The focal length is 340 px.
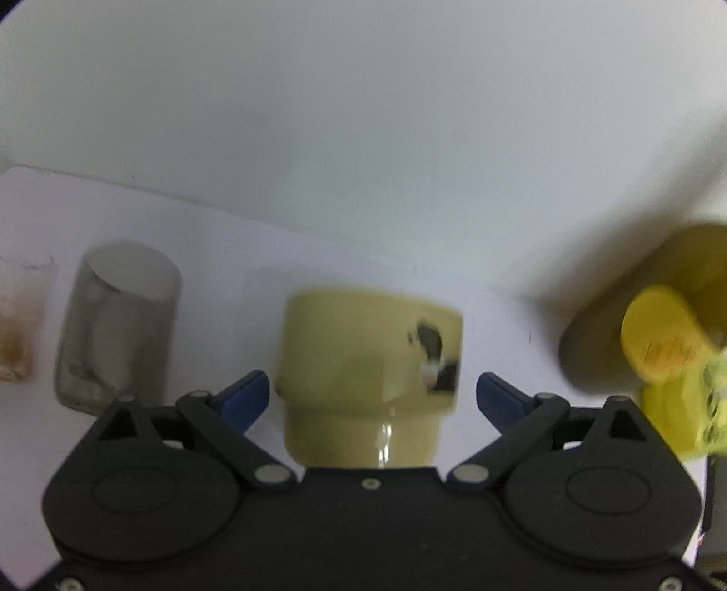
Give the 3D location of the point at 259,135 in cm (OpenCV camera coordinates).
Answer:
(-6.8, -10.1, 17.8)

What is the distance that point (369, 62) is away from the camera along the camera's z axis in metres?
0.13

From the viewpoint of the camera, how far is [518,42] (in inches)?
4.38

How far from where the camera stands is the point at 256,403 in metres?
0.11

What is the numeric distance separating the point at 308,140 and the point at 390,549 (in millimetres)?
195

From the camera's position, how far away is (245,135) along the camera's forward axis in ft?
0.58

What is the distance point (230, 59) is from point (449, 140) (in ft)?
0.42

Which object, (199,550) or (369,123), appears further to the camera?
(369,123)

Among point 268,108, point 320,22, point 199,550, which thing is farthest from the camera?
point 268,108

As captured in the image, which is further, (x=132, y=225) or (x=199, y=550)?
(x=132, y=225)

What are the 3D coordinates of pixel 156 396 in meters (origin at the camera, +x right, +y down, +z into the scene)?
(-0.122, 0.053, 0.157)

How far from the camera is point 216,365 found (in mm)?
175

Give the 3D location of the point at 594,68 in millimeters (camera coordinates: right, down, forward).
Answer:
(112, -119, 111)

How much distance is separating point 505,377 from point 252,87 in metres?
0.23

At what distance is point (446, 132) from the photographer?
0.16 m

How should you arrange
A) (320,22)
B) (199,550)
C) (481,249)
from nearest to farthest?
(199,550) < (320,22) < (481,249)

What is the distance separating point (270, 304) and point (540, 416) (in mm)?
164

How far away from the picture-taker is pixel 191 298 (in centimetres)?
19.0

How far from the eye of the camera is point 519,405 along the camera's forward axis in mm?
93

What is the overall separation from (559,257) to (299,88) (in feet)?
0.65

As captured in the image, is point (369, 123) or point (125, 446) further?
point (369, 123)

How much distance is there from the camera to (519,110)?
0.14 meters
